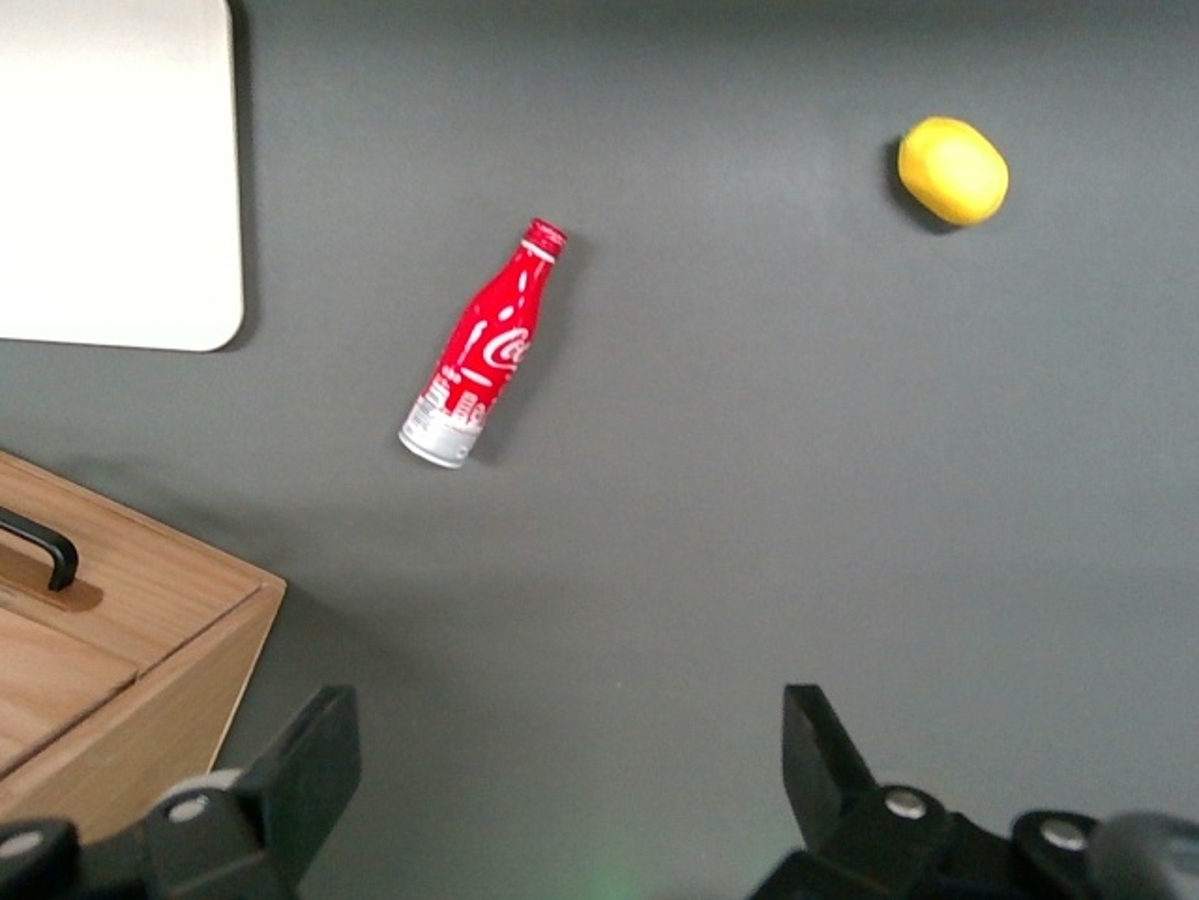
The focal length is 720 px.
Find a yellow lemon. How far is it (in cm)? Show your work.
Position in the image: (952, 171)
Opposite edges: (910, 128), (994, 212)
Apparent size = √((994 − 910)² + (212 − 128)²) = 119 px
Real size ≈ 8.1 cm
Distance from the camera = focal length × real size ÷ apparent size = 720 × 8.1 ÷ 119 = 49.0 cm
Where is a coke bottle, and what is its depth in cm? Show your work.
Position in the image: (482, 347)
Opposite edges: (426, 459), (552, 225)
Apparent size = √((552 − 426)² + (459 − 225)²) = 266 px
Real size ≈ 19.2 cm
Distance from the camera = focal length × real size ÷ apparent size = 720 × 19.2 ÷ 266 = 52.0 cm
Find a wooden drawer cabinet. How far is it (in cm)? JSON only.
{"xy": [115, 649], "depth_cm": 42.9}
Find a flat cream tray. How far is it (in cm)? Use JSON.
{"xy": [115, 179], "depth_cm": 52.8}
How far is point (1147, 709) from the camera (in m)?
0.608
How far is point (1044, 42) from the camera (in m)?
0.506
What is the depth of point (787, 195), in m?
0.529
